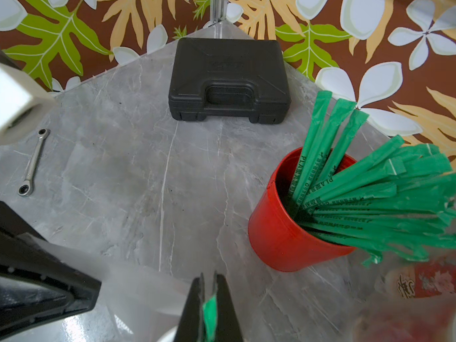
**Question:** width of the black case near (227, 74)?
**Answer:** about 22.4 centimeters

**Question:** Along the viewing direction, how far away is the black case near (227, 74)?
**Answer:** about 43.9 centimeters

